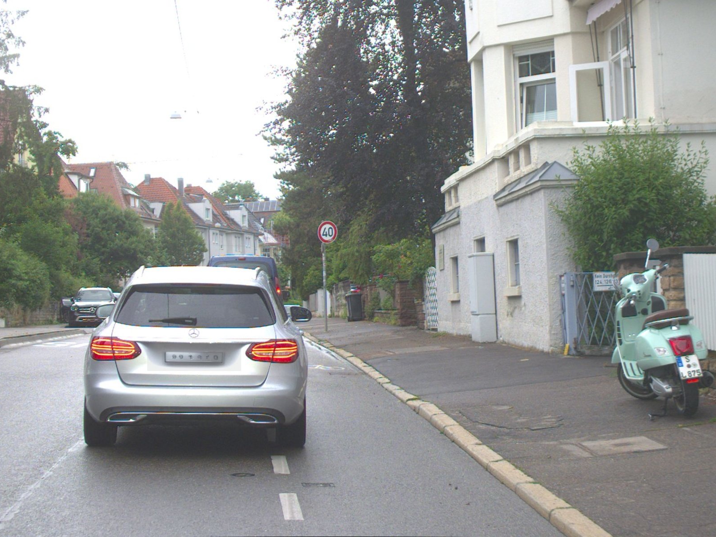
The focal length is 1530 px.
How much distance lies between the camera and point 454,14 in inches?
1301

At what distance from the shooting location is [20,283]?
5869cm

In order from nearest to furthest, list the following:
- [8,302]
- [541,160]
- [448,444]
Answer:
[448,444]
[541,160]
[8,302]

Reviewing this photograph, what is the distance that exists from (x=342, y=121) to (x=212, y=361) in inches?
906

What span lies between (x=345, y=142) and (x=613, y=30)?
10.7 m

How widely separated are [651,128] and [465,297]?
8570 mm

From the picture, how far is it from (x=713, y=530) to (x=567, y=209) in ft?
41.1

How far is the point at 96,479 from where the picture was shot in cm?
1041

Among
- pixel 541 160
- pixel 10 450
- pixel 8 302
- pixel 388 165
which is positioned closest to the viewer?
pixel 10 450

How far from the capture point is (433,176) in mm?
33110

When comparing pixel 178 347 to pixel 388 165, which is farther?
pixel 388 165

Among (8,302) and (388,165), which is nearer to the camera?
(388,165)

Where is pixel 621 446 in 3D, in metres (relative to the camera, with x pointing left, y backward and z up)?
(-1.98, -11.54, -1.32)

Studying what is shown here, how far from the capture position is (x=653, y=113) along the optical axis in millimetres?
22314

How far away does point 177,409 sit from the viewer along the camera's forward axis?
11.2 m

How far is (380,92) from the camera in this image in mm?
35401

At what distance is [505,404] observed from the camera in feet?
49.4

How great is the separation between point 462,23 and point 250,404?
73.5 feet

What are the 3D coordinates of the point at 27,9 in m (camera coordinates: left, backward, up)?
(14.42, -66.72, 11.24)

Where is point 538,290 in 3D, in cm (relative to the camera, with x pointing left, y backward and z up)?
(-259, -2212, -32)

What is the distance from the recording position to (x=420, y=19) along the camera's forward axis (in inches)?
1367

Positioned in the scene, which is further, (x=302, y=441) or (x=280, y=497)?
(x=302, y=441)

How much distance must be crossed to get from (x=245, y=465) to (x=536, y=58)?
56.7ft
